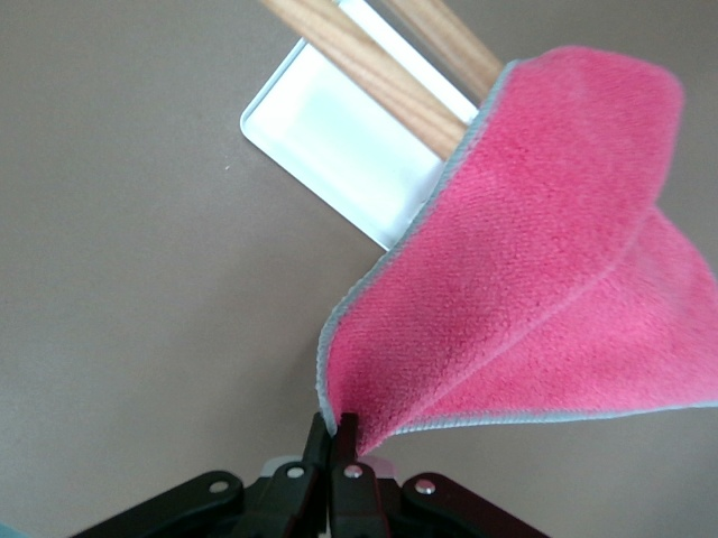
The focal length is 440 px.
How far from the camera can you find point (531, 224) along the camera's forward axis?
0.158 meters

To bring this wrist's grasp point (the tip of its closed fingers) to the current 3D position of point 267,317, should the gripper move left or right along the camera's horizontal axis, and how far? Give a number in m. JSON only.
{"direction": "left", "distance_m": 0.049}

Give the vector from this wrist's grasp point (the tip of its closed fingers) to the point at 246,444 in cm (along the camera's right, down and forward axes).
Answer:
(-6.5, 4.9, 11.8)

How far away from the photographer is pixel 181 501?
0.337ft

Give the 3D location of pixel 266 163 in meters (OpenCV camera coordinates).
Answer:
(-0.057, -0.066, 0.260)

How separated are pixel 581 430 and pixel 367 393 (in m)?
0.252

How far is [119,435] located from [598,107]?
0.314 m

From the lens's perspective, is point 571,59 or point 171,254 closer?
point 571,59

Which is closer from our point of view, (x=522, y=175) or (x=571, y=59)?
(x=522, y=175)

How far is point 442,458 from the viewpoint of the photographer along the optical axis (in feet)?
1.012

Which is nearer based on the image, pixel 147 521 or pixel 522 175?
pixel 147 521

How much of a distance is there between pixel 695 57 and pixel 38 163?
16.63 inches

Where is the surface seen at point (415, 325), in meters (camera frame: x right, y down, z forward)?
(0.019, 0.018, 0.155)

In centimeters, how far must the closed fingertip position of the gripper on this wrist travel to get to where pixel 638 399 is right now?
13.1

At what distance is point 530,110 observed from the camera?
6.49 inches

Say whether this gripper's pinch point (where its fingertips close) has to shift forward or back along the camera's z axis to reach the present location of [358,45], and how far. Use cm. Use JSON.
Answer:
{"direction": "back", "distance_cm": 3.1}

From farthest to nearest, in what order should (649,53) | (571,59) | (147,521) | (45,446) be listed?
(649,53), (45,446), (571,59), (147,521)

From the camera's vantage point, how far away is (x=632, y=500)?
0.343 metres

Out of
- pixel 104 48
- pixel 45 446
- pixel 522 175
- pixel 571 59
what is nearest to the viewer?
pixel 522 175

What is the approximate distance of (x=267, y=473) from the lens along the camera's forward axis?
12.3 cm

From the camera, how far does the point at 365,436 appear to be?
14.6cm

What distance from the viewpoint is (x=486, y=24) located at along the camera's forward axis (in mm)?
271

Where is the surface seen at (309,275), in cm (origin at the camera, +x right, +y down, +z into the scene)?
(-3.4, 0.1, 27.4)

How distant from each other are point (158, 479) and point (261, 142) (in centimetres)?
22.1

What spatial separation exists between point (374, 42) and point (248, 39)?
0.484ft

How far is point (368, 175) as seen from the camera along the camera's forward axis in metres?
0.268

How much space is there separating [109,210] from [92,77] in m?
0.073
